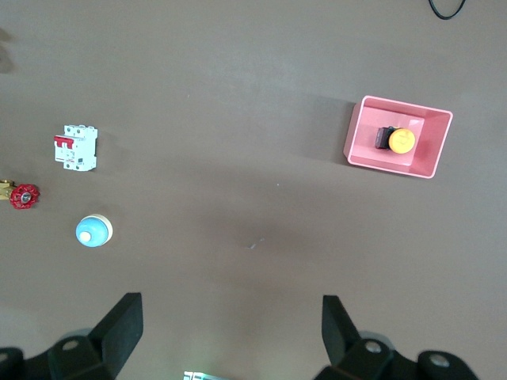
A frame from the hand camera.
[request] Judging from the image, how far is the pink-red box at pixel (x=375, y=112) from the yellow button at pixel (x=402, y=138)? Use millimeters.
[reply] 92mm
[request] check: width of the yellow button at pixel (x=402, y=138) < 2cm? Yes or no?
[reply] No
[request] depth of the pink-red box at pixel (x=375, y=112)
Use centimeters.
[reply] 54.6cm
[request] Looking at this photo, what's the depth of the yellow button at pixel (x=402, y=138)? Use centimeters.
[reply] 47.7cm
